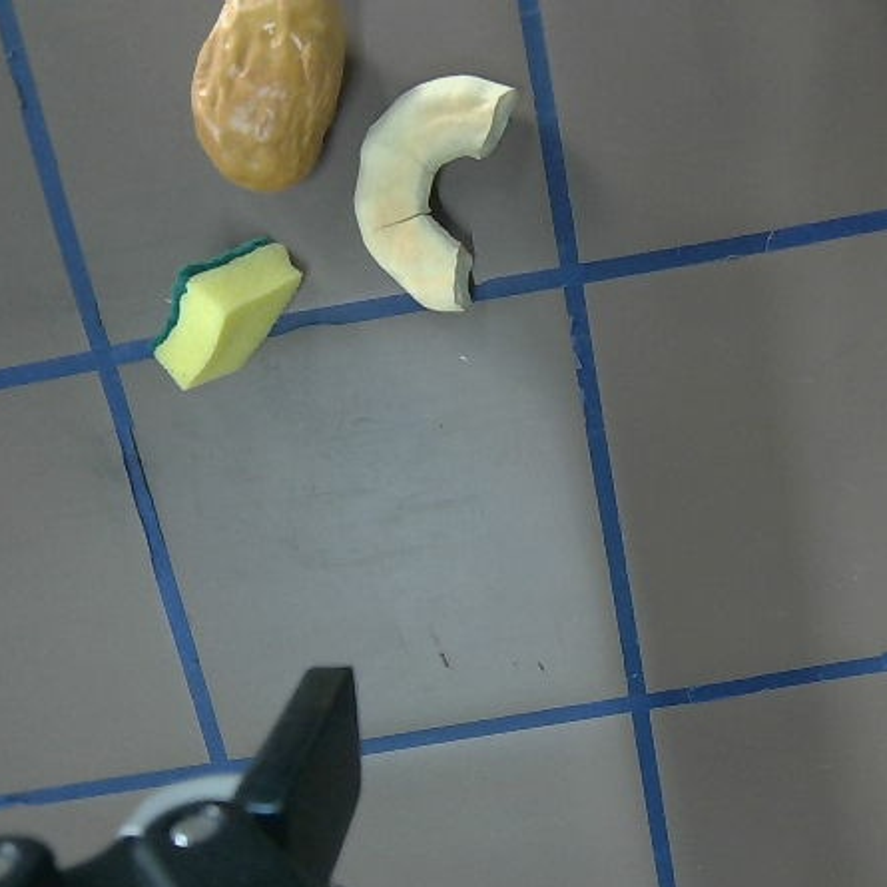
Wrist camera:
Which side of the photo is the yellow-and-green sponge wedge not on, right or left?
right
Swinging the camera left or right would put the yellow-and-green sponge wedge closer to the centre of view. Which is it?
left
